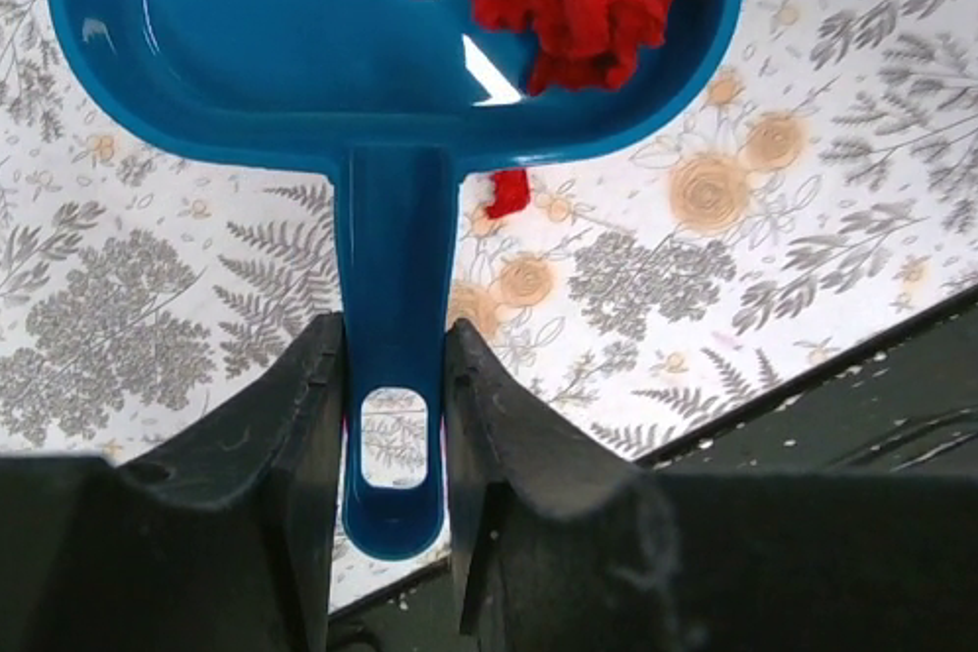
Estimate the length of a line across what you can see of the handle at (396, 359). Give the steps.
Actual span ≈ 7.8 cm
Opposite edges: (396, 146), (396, 558)
Span in the image = 558 − 146 = 412 px
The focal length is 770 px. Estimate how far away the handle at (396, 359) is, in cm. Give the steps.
Distance = focal length × actual span ÷ span in the image = 770 × 7.8 ÷ 412 = 14.6 cm
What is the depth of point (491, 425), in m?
0.09
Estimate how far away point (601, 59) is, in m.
0.14
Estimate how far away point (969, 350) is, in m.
0.39
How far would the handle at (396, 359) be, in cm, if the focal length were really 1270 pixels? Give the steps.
Distance = focal length × actual span ÷ span in the image = 1270 × 7.8 ÷ 412 = 24.0 cm
